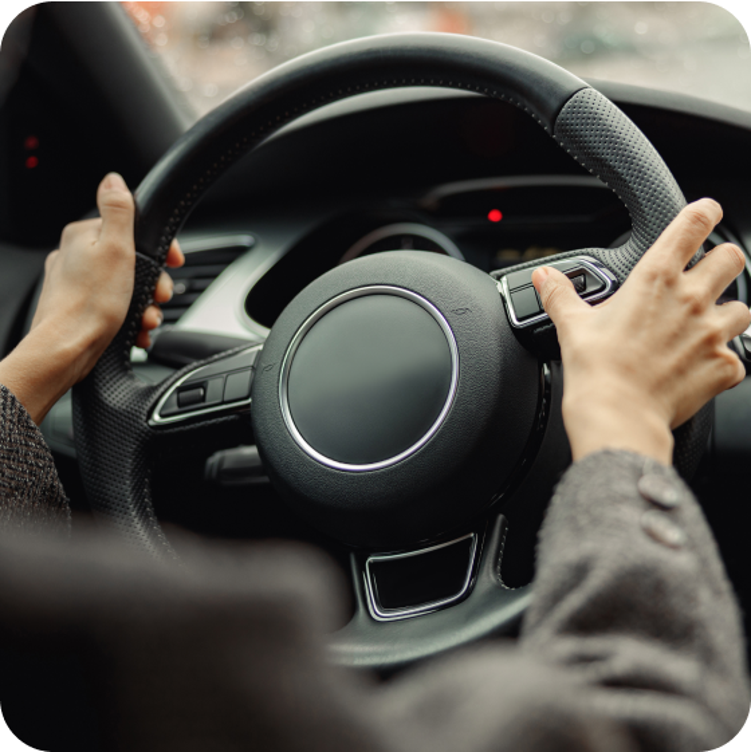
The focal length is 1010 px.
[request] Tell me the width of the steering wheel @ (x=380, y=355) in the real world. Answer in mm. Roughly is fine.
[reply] about 353 millimetres
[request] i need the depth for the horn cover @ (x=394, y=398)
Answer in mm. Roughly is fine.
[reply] about 551 millimetres
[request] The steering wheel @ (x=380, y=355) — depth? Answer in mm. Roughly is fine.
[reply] about 562 millimetres
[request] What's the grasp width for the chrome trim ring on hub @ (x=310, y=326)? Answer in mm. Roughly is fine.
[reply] about 99 millimetres
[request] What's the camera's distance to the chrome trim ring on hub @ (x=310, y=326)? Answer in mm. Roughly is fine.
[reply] about 595 millimetres
